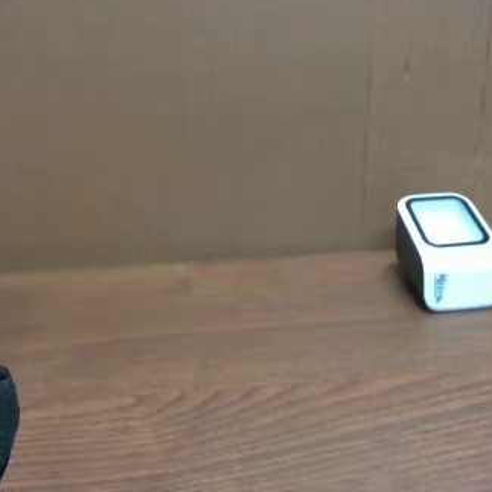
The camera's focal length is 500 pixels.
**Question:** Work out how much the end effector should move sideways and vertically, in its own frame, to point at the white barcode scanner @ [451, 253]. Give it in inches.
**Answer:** Move 7.2 in to the right and 7.0 in down.

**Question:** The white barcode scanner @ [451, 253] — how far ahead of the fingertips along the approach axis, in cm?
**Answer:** 36.2 cm in the pointing direction.

